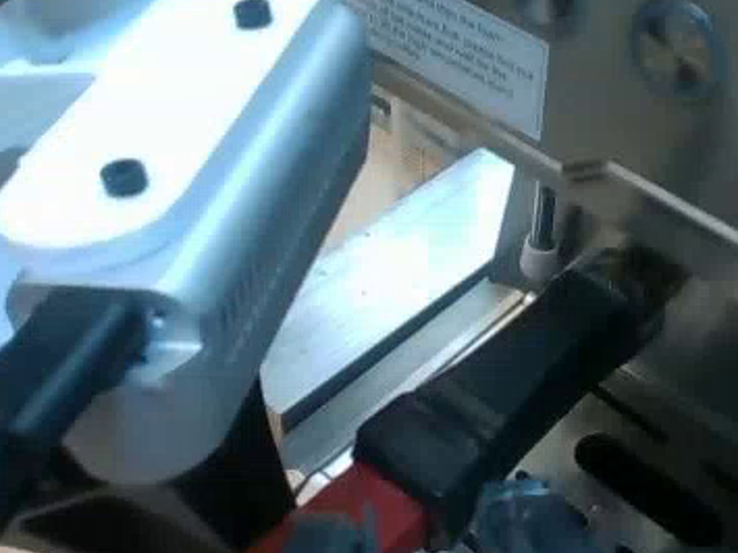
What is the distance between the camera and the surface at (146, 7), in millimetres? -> The depth is 191 mm.
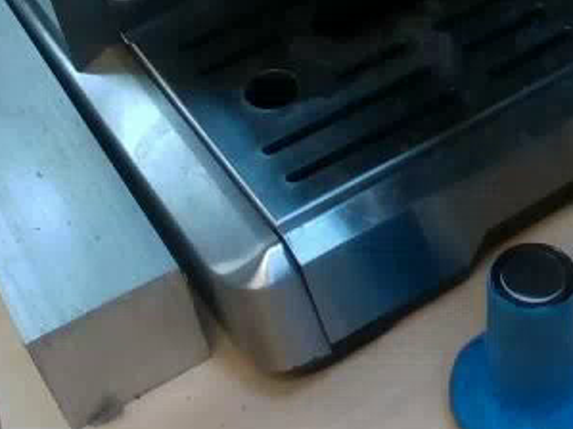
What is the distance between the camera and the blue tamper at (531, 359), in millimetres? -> The depth is 327 mm.
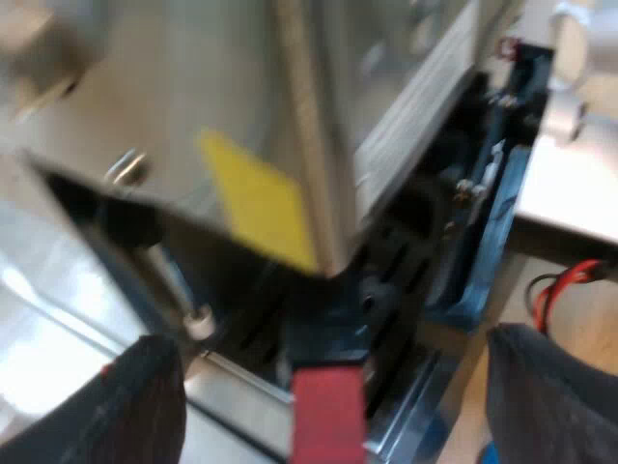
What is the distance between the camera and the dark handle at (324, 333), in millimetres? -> The depth is 155 mm.
